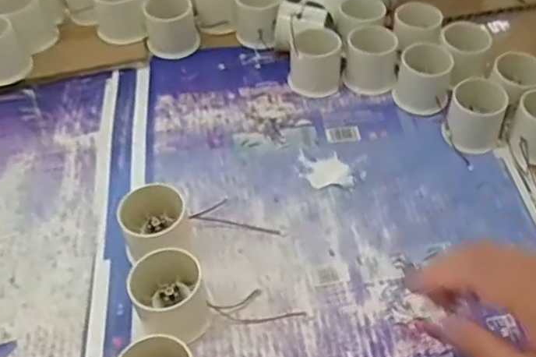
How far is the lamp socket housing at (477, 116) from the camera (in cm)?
54.6
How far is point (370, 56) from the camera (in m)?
0.58
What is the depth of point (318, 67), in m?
0.56
